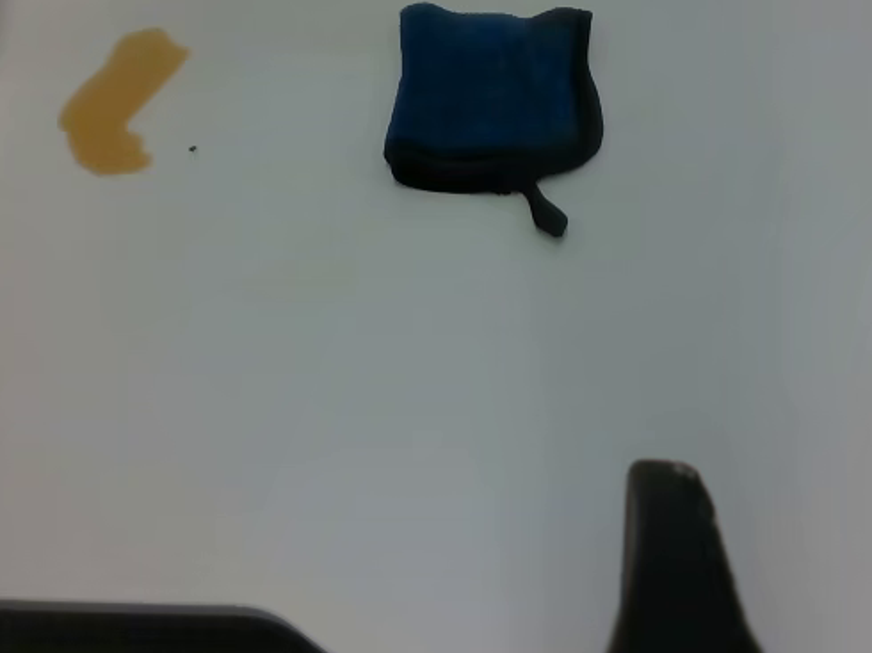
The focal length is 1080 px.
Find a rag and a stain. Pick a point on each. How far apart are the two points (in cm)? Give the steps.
Rag: pixel (492, 98), depth ≈ 59.2 cm
Stain: pixel (123, 100), depth ≈ 61.6 cm
Difference across the image ≈ 20.8 cm
Depth difference = 61.6 − 59.2 = 2.4 cm
Distance = √(difference across the image² + depth difference²) = √(20.8² + 2.4²) = 20.9 cm
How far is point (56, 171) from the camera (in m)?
0.590
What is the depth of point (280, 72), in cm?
62.3
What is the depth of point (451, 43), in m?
0.615
